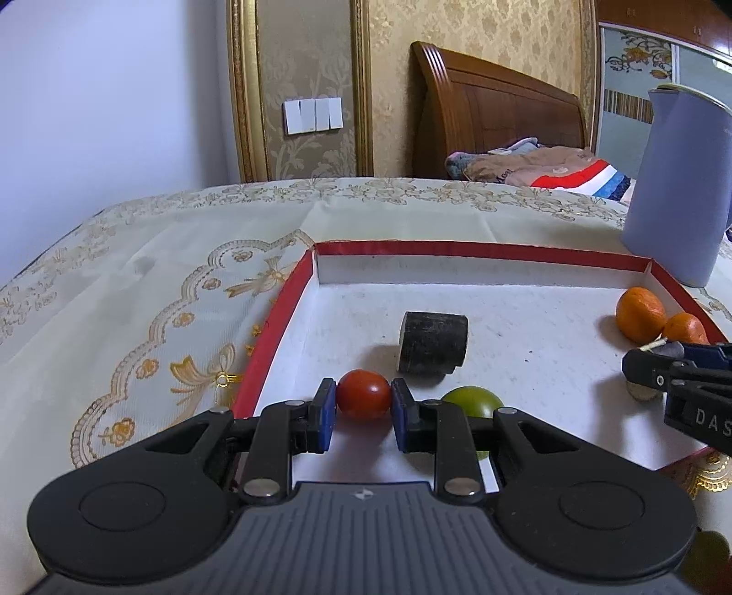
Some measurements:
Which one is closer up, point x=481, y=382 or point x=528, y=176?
Point x=481, y=382.
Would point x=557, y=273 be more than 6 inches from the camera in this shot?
Yes.
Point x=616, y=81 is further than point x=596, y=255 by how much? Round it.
Approximately 73 inches.
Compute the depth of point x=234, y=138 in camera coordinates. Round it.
Approximately 27 inches.
